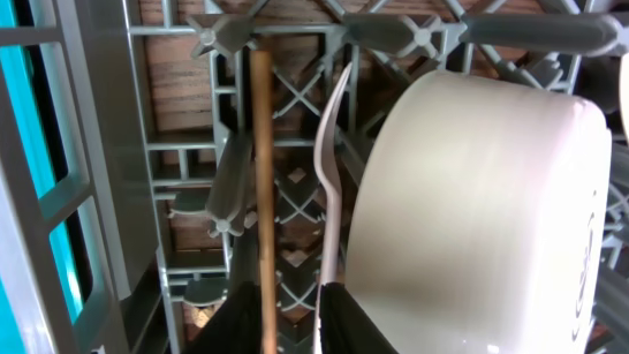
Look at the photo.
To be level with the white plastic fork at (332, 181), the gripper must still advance 77mm.
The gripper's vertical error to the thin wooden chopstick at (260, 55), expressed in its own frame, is 47mm up.
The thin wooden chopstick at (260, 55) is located 101mm from the end effector's fingertips.
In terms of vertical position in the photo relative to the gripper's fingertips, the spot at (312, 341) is further down.
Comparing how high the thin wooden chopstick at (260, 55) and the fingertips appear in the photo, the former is higher.
